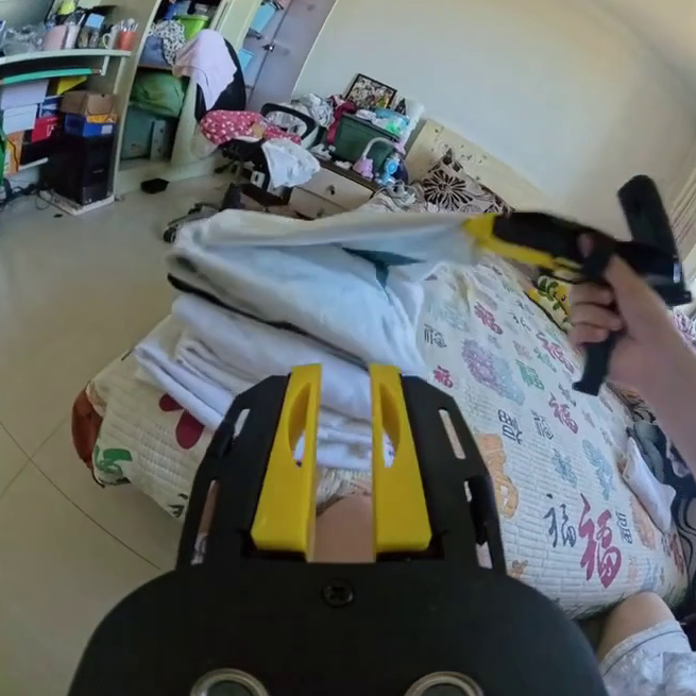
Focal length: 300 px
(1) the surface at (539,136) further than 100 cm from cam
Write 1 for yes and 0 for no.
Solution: 1
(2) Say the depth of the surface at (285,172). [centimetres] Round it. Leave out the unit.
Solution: 140
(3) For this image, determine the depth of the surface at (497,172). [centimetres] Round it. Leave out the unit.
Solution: 240
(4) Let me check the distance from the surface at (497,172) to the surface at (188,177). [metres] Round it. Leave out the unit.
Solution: 3.06
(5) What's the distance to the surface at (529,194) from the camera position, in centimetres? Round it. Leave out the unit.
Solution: 241
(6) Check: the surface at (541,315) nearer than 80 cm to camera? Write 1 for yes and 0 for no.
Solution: 0
